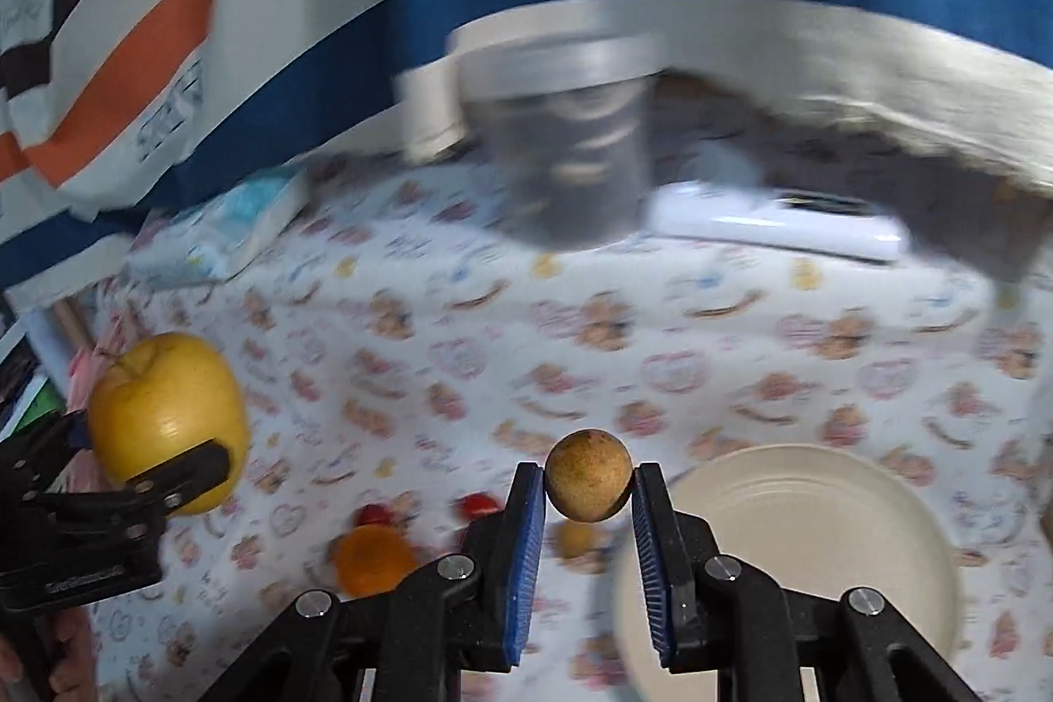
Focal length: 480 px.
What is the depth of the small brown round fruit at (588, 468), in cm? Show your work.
True size ≈ 2.4 cm
Edge pixels: (588, 429), (588, 522)
Apparent size = 522 - 429 = 93 px
Distance = focal length × true size / apparent size = 480 × 2.4 / 93 = 12.4 cm
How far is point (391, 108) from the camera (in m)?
0.251
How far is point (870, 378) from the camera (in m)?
0.247
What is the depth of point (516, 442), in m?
0.318
